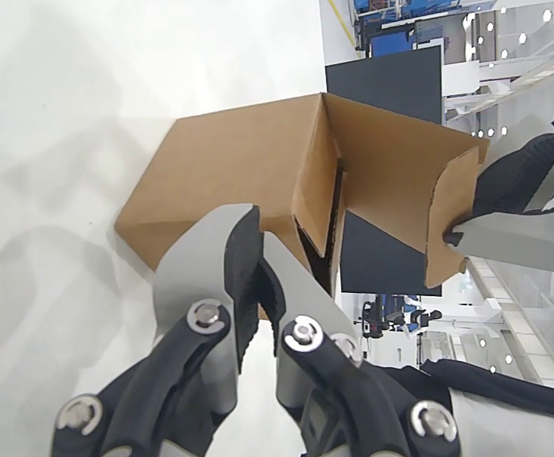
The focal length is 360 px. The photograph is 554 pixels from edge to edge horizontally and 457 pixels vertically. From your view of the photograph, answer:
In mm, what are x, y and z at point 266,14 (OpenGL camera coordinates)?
(-10, 201, -340)

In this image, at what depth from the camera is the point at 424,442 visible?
0.069 meters

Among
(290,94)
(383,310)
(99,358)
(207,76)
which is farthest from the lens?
(383,310)

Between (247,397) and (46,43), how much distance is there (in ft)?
0.854

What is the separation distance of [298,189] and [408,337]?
6.546 metres

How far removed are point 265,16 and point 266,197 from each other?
271 mm

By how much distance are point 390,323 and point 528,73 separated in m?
4.938

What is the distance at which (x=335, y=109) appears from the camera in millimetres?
184

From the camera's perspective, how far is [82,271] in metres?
0.139

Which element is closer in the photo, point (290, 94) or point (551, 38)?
point (290, 94)

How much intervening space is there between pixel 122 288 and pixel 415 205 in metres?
0.140

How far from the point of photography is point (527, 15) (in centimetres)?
611.5

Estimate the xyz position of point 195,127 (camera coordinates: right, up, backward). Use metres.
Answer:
(-0.044, 0.054, -0.192)

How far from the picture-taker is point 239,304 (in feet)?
0.343

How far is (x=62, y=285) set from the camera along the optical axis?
129 millimetres

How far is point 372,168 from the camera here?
18.6cm

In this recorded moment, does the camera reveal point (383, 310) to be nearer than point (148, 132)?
No

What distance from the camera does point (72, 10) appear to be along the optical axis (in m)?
0.140

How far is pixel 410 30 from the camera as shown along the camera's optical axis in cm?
591.3

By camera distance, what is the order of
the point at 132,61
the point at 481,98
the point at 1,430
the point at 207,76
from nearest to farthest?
the point at 1,430 < the point at 132,61 < the point at 207,76 < the point at 481,98

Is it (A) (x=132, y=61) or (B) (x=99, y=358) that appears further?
(A) (x=132, y=61)

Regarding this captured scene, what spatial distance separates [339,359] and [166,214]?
10.1 centimetres

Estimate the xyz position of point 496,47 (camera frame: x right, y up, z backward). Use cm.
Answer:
(379.5, 313.5, -634.5)
